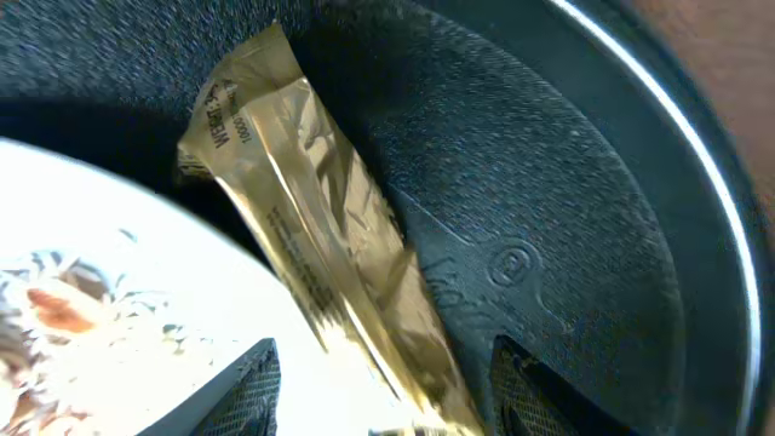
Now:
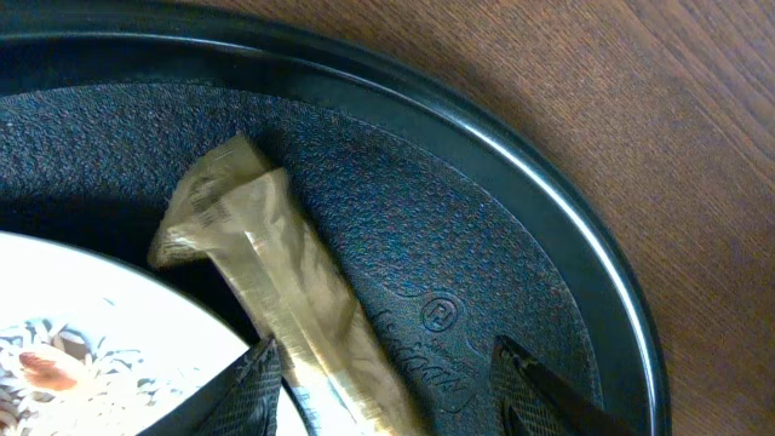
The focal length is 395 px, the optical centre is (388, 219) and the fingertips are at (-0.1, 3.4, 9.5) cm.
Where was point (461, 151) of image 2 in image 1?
[560, 57]
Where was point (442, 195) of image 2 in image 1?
[528, 118]
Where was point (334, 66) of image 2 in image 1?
out of view
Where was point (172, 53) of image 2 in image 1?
out of view
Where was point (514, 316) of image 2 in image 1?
[596, 272]
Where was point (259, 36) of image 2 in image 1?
out of view
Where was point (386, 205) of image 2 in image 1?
[459, 128]
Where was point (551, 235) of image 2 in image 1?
[657, 174]
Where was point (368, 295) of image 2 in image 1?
[428, 240]
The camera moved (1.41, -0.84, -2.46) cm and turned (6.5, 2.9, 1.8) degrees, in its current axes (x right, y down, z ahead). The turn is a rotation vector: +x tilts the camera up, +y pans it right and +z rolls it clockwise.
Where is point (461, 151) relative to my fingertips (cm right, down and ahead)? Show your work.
In image 1: (560, 57)
Lens distortion: small
Without the rotation = (560, 57) rotated by (-6.5, -2.9, -1.8) degrees = (526, 105)
Disparity in x = 526 − 461 = 65 px
Pixels from centre = 526 − 388 = 138 px
Depth = (focal length × move right − pixels from centre × move ahead) / disparity = (395 × 1.41 − 138 × (-2.46)) / 65 = (556.95 − (-339.48)) / 65 = 896.43 / 65 = 13.8 cm
Right of the camera = (x − centre x) × depth / focal length = (461 − 388) × 13.8 / 395 = 2.6 cm
Down from the camera = (y − centre y) × depth / focal length = (151 − 219) × 13.8 / 395 = -2.4 cm
From the fingertips = (right, down, depth) − fingertips = (2.6, -2.4, 13.8) − (-0.1, 3.4, 9.5) = (2.7, -5.8, 4.3) cm
Between the fingers? no
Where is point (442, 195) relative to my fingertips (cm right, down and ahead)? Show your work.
In image 1: (528, 118)
Lens distortion: small
Without the rotation = (528, 118) rotated by (-6.5, -2.9, -1.8) degrees = (501, 162)
Disparity in x = 501 − 442 = 59 px
Pixels from centre = 501 − 388 = 113 px
Depth = (focal length × move right − pixels from centre × move ahead) / disparity = (395 × 1.41 − 113 × (-2.46)) / 59 = (556.95 − (-277.98)) / 59 = 834.93 / 59 = 14.2 cm
Right of the camera = (x − centre x) × depth / focal length = (442 − 388) × 14.2 / 395 = 1.9 cm
Down from the camera = (y − centre y) × depth / focal length = (195 − 219) × 14.2 / 395 = -0.9 cm
From the fingertips = (right, down, depth) − fingertips = (1.9, -0.9, 14.2) − (-0.1, 3.4, 9.5) = (2.0, -4.3, 4.7) cm
Between the fingers? no
